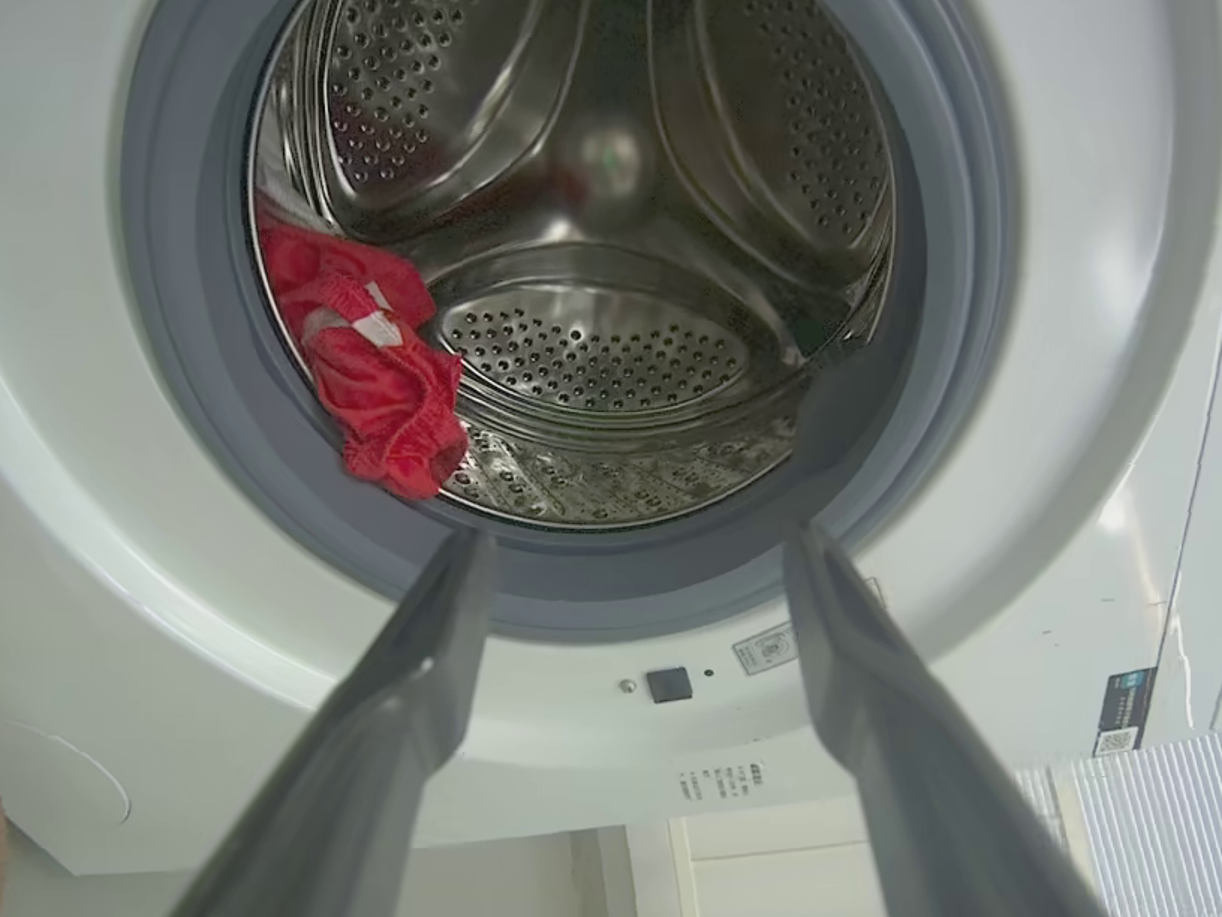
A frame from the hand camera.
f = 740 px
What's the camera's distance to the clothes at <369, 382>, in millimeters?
~393 millimeters
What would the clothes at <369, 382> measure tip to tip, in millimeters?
~162 millimeters
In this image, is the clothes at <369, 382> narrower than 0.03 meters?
no
